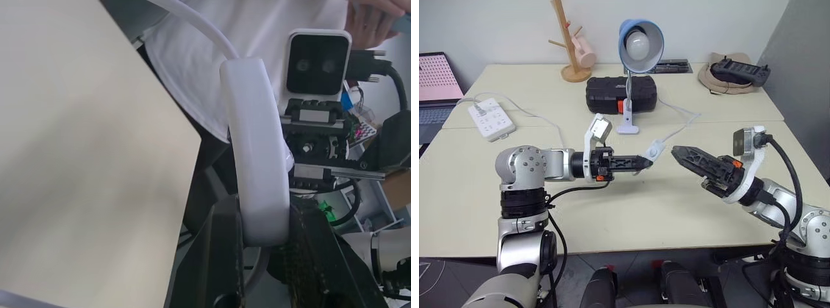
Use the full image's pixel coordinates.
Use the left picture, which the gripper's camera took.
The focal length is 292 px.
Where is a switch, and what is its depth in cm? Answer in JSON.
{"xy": [253, 169], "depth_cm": 8.3}
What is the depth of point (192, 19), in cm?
11.7
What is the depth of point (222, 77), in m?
0.094
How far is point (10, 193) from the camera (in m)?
0.236
